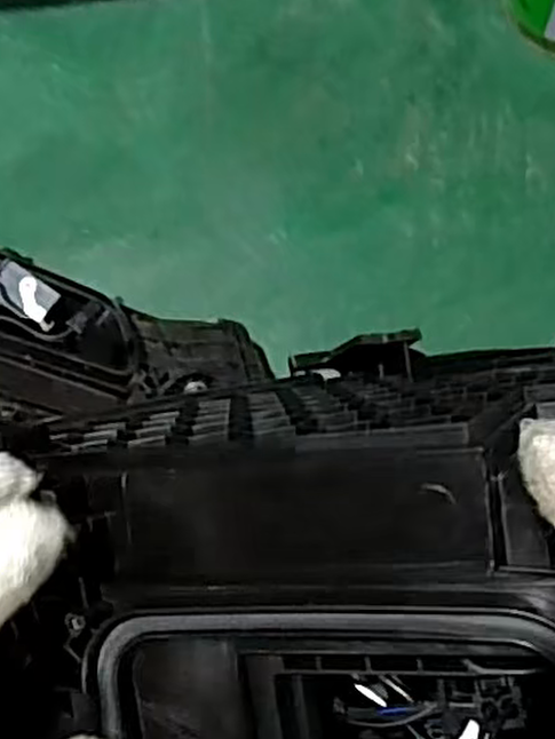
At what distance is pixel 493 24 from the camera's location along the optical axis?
0.926m

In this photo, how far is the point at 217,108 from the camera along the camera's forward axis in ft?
3.032

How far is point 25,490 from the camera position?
0.255m

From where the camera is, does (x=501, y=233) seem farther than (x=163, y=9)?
No

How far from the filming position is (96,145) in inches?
36.36

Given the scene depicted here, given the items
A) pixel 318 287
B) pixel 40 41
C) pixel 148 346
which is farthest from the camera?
pixel 40 41

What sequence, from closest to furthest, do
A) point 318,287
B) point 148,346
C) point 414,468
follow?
point 414,468 < point 148,346 < point 318,287

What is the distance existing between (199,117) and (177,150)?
0.139 feet

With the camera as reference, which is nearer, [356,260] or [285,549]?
[285,549]

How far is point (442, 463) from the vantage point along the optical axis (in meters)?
0.220

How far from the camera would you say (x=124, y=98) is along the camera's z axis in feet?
3.077

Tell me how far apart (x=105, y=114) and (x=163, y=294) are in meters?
0.210

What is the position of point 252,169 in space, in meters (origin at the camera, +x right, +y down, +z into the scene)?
(-0.025, -0.198, 0.900)

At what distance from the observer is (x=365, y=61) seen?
0.921m

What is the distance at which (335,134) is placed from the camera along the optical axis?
0.903 metres

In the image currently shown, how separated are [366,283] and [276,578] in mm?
641

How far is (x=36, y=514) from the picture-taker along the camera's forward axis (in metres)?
0.238

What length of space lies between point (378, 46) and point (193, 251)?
0.287 m

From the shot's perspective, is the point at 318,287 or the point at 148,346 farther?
the point at 318,287

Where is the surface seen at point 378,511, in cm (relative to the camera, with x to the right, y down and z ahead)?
(2.7, 3.9, 22.7)

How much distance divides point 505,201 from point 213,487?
699mm

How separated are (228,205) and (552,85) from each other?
1.134ft

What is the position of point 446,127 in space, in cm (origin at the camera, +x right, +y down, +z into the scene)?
(17.1, -24.0, 90.0)
